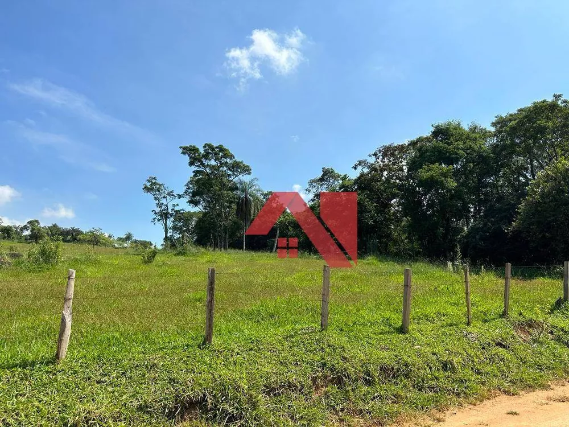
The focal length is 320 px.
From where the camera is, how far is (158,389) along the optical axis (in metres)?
3.32

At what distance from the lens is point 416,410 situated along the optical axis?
3.74 metres

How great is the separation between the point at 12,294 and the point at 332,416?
8.29 meters

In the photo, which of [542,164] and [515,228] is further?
[542,164]

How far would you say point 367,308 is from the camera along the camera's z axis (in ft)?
21.9

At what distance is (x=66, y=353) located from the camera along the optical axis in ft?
12.8

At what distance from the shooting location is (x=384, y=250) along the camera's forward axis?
3100 cm

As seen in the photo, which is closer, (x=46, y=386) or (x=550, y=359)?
(x=46, y=386)

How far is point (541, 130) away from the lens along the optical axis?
61.4ft

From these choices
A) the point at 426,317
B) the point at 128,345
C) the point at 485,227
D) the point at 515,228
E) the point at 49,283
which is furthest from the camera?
the point at 485,227

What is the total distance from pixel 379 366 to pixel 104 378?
327cm

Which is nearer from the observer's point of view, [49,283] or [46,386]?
[46,386]

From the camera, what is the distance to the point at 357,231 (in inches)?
1211

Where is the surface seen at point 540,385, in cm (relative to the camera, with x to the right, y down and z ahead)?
(352, 236, 443)

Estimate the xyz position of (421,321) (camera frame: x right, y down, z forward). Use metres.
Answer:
(2.52, 1.99, 5.90)

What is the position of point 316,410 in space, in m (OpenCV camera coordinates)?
(0.35, 2.14, 3.51)

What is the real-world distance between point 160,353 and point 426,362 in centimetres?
352

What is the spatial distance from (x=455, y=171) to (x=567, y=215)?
11027 mm

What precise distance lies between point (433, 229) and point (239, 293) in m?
21.2

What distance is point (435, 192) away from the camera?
2380 cm

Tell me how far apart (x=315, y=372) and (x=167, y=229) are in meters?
46.0

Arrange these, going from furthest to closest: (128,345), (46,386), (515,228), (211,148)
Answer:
(211,148) → (515,228) → (128,345) → (46,386)

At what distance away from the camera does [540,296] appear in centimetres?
806
